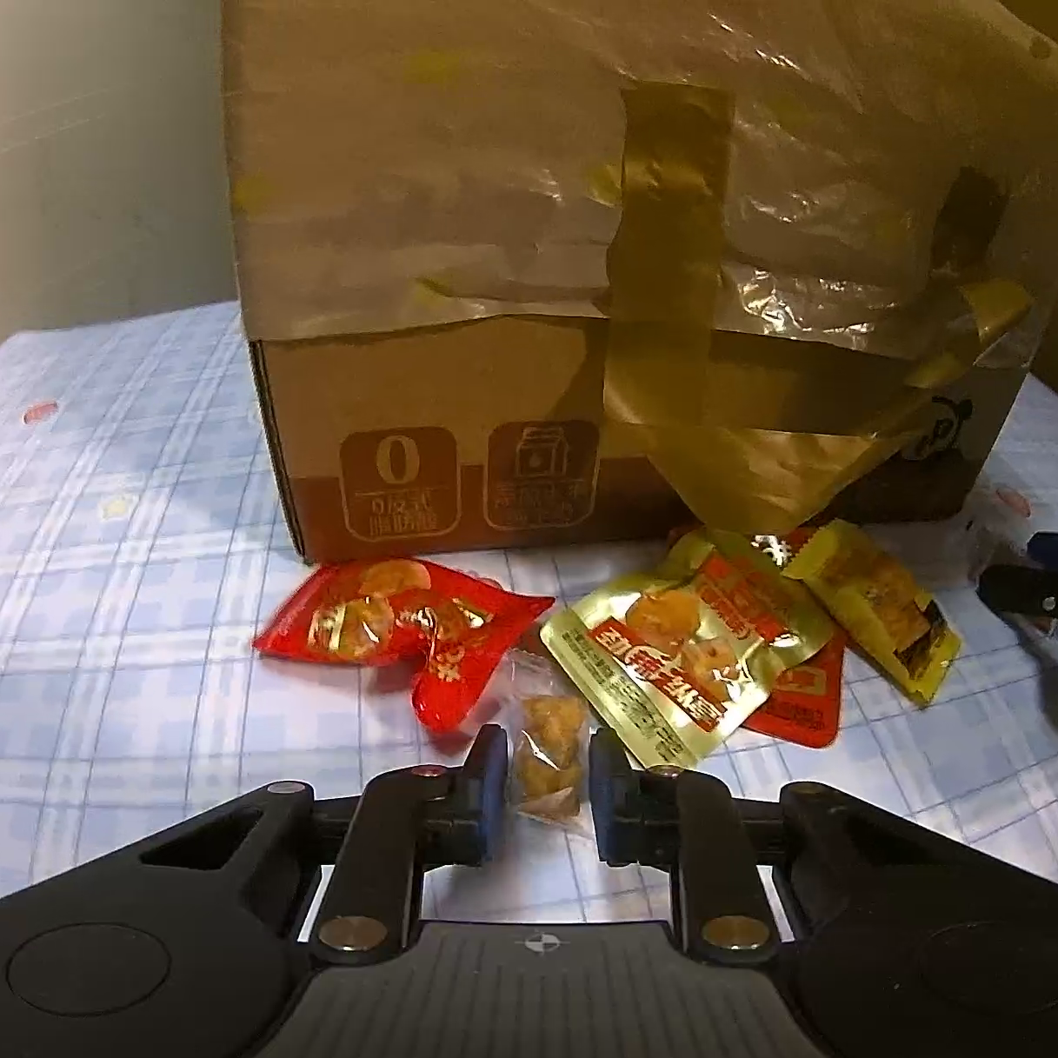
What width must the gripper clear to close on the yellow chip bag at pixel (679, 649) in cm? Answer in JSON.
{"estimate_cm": 5.7}
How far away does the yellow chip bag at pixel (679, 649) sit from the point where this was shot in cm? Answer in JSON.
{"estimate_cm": 19.0}
